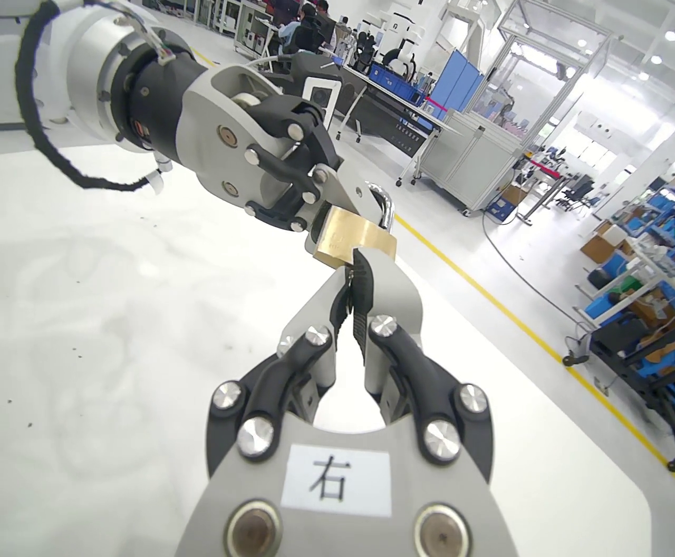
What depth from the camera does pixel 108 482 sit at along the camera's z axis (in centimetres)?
16.0

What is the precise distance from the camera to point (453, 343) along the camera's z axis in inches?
15.32

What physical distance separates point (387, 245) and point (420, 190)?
3.088 m

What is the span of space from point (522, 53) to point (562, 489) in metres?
3.523

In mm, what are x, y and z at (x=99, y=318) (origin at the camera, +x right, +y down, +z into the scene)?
(-246, 55, 234)

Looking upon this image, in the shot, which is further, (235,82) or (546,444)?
(546,444)

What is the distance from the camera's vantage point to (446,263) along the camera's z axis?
203.5 centimetres

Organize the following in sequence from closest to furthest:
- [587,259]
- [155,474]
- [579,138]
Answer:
[155,474] → [587,259] → [579,138]

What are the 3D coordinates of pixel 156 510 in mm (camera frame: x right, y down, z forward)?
(-138, 182, 161)

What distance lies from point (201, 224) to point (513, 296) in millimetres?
2373

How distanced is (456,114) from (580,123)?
411.0 cm

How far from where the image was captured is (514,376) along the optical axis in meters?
0.384

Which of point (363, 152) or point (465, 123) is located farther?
point (363, 152)

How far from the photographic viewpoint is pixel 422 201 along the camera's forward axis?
109.48 inches

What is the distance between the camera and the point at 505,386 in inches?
14.38

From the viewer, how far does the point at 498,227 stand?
3053 millimetres

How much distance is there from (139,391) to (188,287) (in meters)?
0.120

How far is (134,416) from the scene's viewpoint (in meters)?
0.195

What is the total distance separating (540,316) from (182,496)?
2520mm

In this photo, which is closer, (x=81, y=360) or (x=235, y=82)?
(x=235, y=82)

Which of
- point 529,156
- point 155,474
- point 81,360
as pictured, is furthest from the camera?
point 529,156

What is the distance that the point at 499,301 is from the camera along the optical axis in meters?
1.932

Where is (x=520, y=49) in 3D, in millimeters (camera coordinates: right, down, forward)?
(1775, -2156, 2341)
